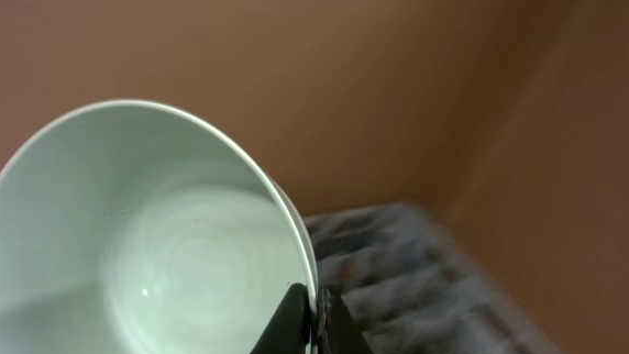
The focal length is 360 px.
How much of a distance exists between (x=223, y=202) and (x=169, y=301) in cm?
4.9

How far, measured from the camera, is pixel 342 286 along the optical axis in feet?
1.512

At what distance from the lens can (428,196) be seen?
1.845 feet

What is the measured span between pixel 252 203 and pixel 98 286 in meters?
0.073

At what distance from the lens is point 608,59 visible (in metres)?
0.408

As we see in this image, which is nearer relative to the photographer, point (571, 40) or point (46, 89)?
point (46, 89)

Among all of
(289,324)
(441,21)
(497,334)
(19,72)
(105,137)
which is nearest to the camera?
(289,324)

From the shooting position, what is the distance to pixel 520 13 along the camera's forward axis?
405 mm

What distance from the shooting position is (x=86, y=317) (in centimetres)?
14.0

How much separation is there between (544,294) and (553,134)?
0.710 feet

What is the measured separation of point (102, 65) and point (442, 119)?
0.381 m

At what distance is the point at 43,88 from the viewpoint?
0.233 meters

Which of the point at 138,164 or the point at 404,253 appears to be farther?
the point at 404,253

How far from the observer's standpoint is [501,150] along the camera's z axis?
0.525m

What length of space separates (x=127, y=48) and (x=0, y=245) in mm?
167

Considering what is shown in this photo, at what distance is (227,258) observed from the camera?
142 millimetres

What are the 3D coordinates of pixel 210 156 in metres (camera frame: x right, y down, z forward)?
(-0.038, -0.007, 0.131)

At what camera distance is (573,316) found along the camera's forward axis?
0.458m

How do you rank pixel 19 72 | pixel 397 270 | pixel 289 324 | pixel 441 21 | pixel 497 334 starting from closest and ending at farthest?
pixel 289 324
pixel 19 72
pixel 441 21
pixel 497 334
pixel 397 270

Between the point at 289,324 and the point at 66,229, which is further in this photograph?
the point at 66,229

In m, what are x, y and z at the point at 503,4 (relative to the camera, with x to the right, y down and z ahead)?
(0.205, -0.187, 0.382)

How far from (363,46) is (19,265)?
29.6 centimetres

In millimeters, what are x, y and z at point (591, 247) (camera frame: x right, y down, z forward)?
(339, 87, 438)
